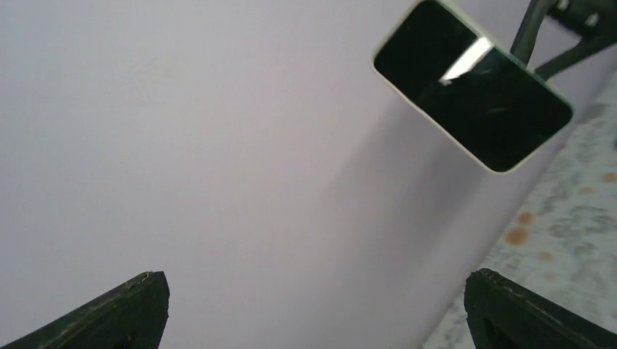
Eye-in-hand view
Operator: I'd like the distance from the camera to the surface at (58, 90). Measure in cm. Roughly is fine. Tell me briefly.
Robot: The distance between the lens and the surface at (58, 90) is 41 cm.
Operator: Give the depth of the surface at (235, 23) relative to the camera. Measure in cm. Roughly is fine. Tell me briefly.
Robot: From the viewpoint of this photo, the surface at (235, 23) is 46 cm away.
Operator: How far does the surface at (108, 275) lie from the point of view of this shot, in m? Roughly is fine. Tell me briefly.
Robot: The range from the camera to the surface at (108, 275) is 0.45 m.
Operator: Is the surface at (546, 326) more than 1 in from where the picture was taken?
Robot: yes
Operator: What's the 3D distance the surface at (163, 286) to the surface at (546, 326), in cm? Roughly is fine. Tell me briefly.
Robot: distance from the surface at (163, 286) to the surface at (546, 326) is roughly 10 cm
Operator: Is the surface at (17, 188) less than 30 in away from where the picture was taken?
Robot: yes
